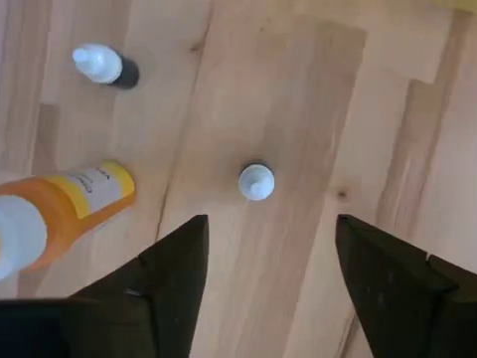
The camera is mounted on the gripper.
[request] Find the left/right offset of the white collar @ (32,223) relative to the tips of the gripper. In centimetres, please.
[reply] 7.9 left
